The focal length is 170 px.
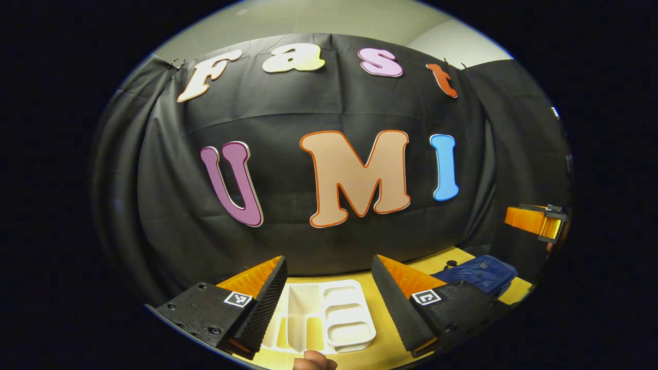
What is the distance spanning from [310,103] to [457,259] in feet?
3.191

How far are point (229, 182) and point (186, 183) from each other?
0.694 feet

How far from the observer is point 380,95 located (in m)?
0.456

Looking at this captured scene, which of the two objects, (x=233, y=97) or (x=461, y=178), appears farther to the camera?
(x=461, y=178)

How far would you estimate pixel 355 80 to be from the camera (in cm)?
45.3

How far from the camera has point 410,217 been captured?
0.525 metres

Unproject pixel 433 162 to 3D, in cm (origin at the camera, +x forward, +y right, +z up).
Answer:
(50.3, 37.8, 10.5)

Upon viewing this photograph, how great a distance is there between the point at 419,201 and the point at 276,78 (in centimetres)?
71.2

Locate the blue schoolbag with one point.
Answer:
[481, 275]

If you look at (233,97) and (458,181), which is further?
(458,181)

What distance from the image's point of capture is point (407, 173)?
493 millimetres

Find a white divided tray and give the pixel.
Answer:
(329, 318)

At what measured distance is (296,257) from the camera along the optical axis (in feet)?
1.735

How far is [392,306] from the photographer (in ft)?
0.237

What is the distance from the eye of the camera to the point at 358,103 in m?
0.456

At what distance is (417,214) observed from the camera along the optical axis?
52.7 cm

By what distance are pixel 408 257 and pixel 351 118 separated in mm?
646

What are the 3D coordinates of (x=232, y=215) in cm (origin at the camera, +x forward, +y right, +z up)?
(47.7, -32.3, -10.2)
